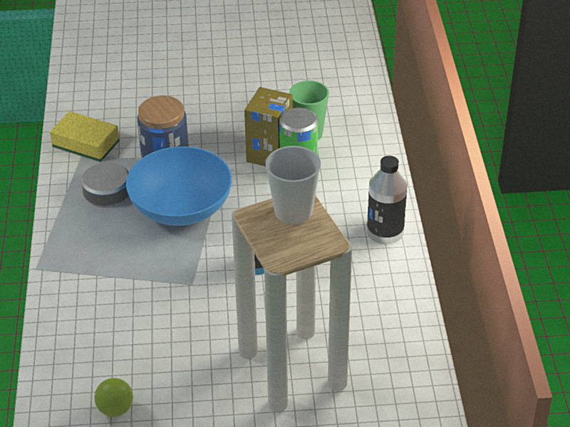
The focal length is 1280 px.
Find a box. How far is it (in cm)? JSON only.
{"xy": [264, 123], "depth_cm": 223.2}
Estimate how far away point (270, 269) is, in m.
1.703
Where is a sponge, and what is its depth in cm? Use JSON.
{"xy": [85, 136], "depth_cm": 230.8}
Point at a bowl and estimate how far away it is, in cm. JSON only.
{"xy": [179, 185], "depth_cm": 225.4}
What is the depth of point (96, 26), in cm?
263.0
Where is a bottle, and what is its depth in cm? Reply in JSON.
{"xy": [387, 203], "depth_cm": 208.7}
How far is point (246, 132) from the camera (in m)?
2.261
